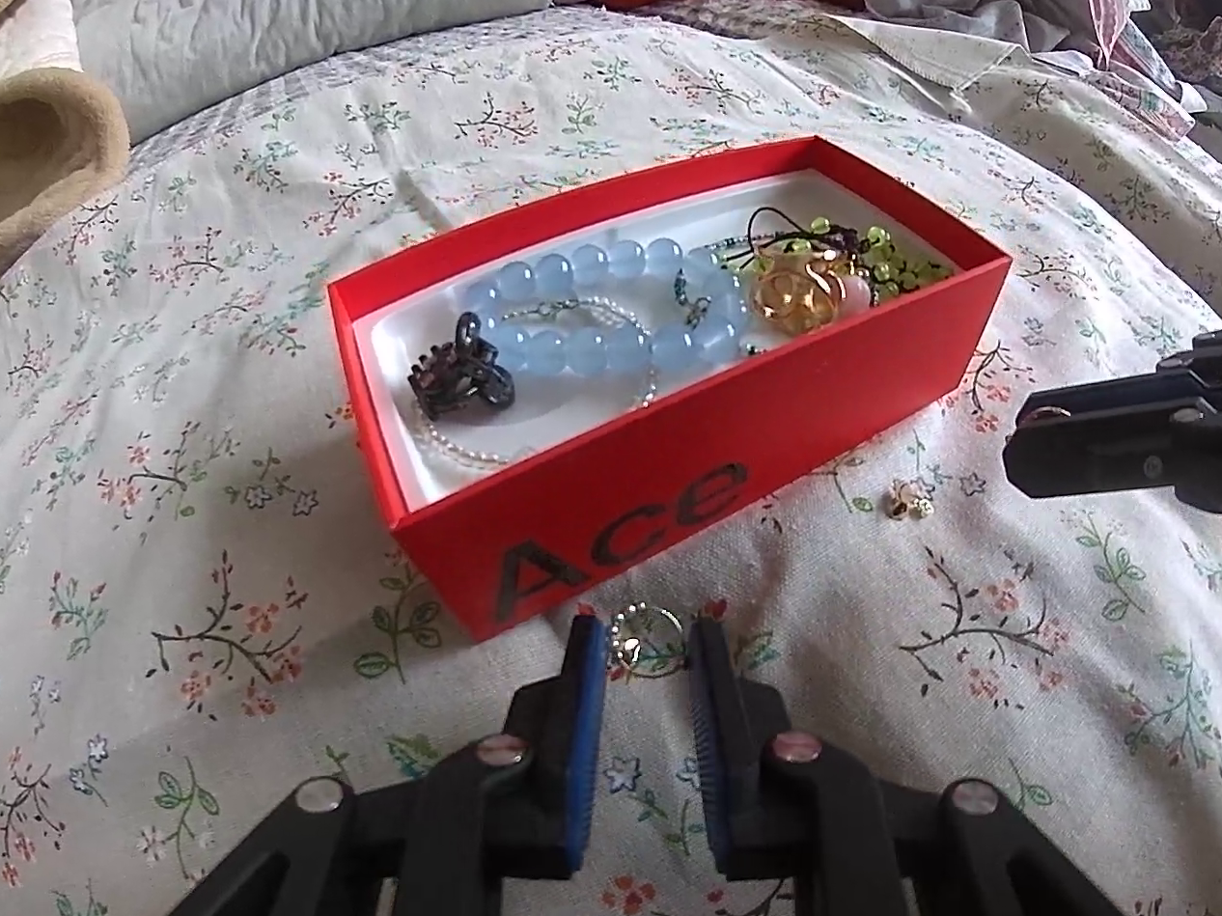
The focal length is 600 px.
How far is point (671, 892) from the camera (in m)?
0.110
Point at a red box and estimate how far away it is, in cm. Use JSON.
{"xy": [669, 498], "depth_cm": 13.7}
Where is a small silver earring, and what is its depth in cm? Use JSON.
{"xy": [640, 639], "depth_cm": 14.6}
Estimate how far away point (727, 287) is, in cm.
15.3
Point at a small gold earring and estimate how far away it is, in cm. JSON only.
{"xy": [911, 498], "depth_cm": 16.6}
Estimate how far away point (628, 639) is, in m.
0.146
